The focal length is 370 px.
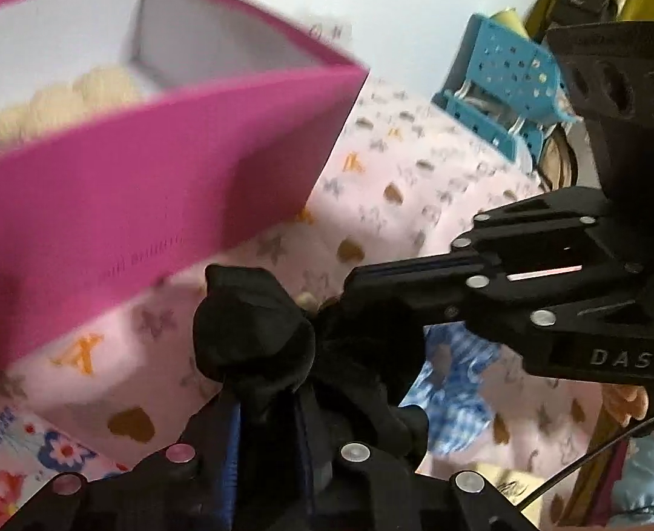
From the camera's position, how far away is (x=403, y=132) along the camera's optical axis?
14.13 inches

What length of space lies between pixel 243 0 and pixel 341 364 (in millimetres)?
215

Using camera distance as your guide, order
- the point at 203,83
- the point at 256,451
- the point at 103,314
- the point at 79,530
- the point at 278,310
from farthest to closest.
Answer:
the point at 203,83 → the point at 103,314 → the point at 278,310 → the point at 256,451 → the point at 79,530

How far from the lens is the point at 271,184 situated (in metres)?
0.182

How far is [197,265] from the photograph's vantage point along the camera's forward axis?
0.186m

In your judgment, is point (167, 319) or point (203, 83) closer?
point (167, 319)

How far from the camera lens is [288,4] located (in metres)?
0.375

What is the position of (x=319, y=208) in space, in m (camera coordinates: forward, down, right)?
(0.244, -0.037, -0.005)

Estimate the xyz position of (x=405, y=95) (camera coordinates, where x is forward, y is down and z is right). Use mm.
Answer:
(433, -214, 105)

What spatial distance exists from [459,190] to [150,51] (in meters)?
0.304

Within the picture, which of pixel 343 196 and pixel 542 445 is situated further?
pixel 343 196

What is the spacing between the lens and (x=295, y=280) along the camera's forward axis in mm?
201

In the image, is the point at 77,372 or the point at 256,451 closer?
the point at 256,451

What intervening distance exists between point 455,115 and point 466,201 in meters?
0.586

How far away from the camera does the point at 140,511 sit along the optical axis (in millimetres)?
53

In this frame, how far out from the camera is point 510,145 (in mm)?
724

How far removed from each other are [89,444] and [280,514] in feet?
0.279

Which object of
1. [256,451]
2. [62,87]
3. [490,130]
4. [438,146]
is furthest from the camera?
[490,130]

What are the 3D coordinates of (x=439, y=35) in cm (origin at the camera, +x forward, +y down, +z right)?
(62.2, -45.7, 24.3)

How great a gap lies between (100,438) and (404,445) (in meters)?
0.116

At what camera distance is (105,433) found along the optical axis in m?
0.119

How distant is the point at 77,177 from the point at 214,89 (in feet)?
0.167

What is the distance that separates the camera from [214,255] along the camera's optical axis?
191mm
